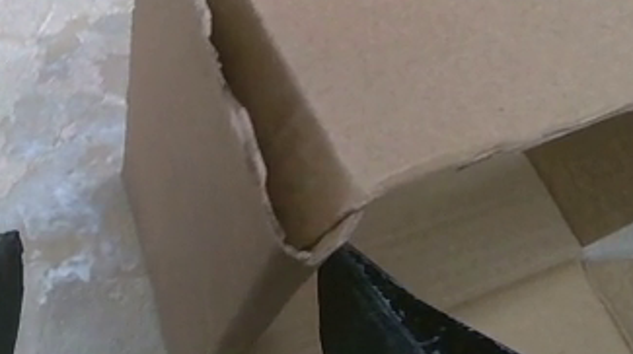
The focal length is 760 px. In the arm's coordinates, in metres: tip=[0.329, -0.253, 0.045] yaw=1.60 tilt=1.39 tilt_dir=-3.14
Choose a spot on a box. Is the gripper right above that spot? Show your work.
Box: pixel (421, 18)
Spot straight below the gripper: (169, 257)
Offset right in the image ~ 0.024 m
Offset up in the image ~ 0.006 m
Image right, in the arm's axes = (cos(yaw), sin(yaw)) = (cos(1.60), sin(1.60)) = (-0.029, 1.000)
Image up, in the arm's axes = (-sin(yaw), cos(yaw)) = (-1.000, -0.029)
Move = offset right * image right + offset up * image up = 0.024 * (-0.029, 1.000) + 0.006 * (-1.000, -0.029) = (-0.007, 0.024) m
Target = tip + move = (0.329, -0.253) + (-0.007, 0.024) = (0.322, -0.229) m
Distance to move = sqrt((-0.007)**2 + 0.024**2) = 0.025 m
Lined up (within 0.02 m)? 0.025 >= 0.02, so no
